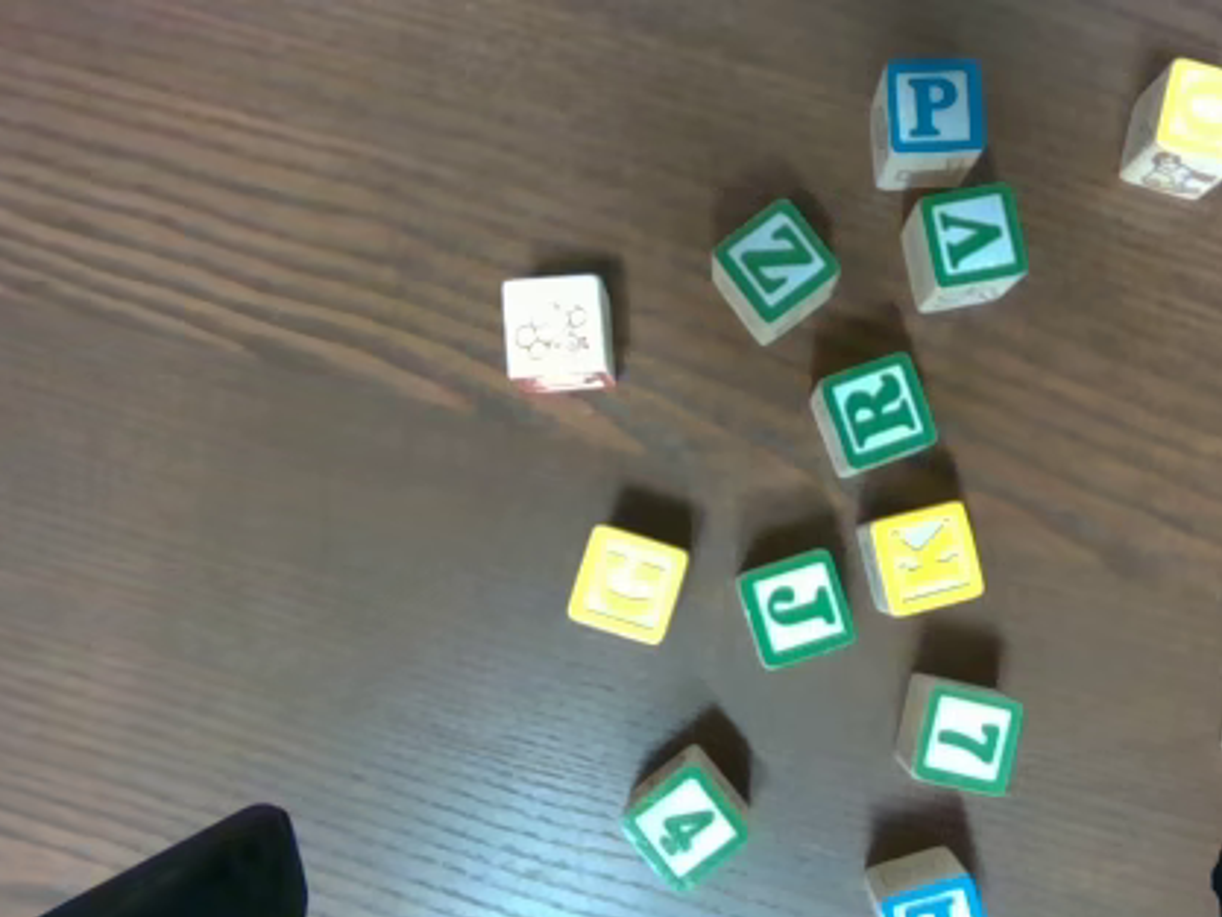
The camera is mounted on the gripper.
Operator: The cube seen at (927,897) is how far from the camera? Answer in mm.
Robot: 289 millimeters, roughly.
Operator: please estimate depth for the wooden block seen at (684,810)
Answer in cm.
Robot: Its depth is about 28.7 centimeters.
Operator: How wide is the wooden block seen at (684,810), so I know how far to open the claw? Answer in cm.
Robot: 3.3 centimeters wide.
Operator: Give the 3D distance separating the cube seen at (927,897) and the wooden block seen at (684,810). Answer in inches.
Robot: Straight line: 3.1 inches.
